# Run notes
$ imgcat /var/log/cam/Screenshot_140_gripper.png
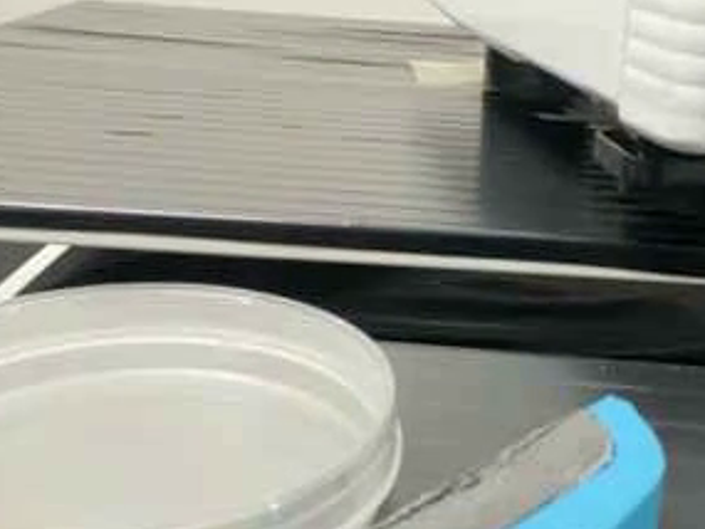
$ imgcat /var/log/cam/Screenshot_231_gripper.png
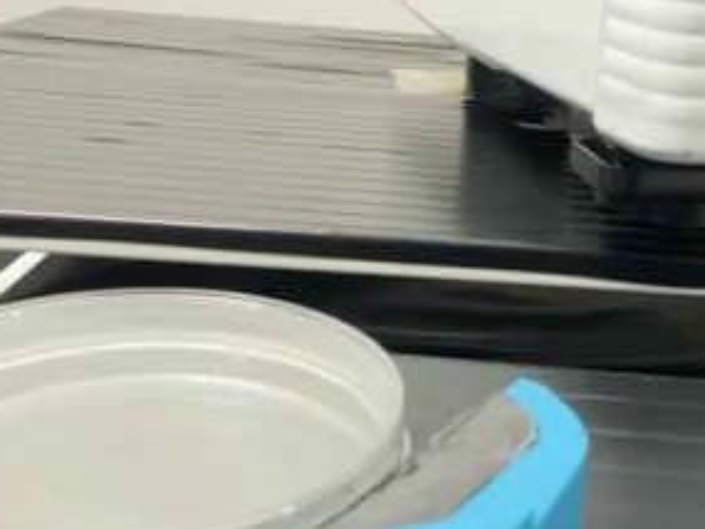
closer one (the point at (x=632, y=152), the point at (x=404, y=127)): The point at (x=632, y=152)
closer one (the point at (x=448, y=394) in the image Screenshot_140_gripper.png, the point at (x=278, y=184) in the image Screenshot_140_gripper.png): The point at (x=448, y=394) in the image Screenshot_140_gripper.png
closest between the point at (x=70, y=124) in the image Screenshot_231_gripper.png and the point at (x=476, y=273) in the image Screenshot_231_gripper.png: The point at (x=476, y=273) in the image Screenshot_231_gripper.png
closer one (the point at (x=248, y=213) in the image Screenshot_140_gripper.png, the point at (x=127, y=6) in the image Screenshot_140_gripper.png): The point at (x=248, y=213) in the image Screenshot_140_gripper.png
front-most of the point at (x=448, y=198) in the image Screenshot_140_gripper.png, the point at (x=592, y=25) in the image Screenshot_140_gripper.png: The point at (x=592, y=25) in the image Screenshot_140_gripper.png
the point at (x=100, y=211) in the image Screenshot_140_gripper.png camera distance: 35.4 cm
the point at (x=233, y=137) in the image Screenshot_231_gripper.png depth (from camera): 46.6 cm
